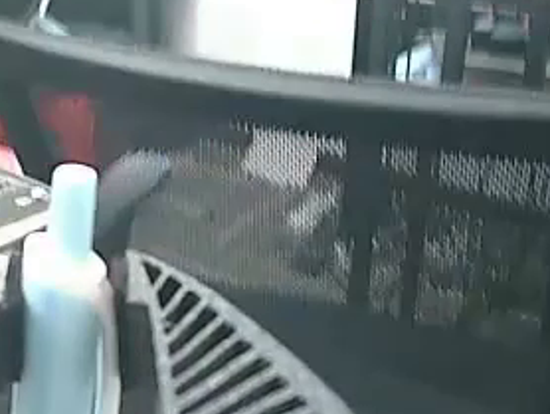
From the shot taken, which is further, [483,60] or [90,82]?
[483,60]

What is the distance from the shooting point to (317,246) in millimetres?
584

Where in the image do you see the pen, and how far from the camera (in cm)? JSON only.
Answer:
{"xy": [56, 389], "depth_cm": 12.6}

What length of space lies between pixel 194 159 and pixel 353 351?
15.6cm

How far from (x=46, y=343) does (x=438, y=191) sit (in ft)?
1.40

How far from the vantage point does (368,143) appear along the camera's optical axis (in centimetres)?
51.7

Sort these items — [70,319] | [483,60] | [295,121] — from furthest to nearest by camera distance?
[483,60], [295,121], [70,319]

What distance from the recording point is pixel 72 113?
0.56m

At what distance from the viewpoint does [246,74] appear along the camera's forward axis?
49.8 centimetres

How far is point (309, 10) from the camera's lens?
8.300 feet

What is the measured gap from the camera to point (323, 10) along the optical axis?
2.51 meters

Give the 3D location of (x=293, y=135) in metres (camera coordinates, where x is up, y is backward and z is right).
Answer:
(0.041, -0.522, 0.011)

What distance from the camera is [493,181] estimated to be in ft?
1.70

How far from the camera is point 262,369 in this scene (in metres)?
0.10

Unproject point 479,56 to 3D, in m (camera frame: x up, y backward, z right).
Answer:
(0.225, -1.389, 0.300)

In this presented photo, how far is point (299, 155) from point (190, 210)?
0.10m

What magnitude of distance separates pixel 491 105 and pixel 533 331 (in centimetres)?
16.0

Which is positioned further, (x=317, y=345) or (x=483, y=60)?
(x=483, y=60)
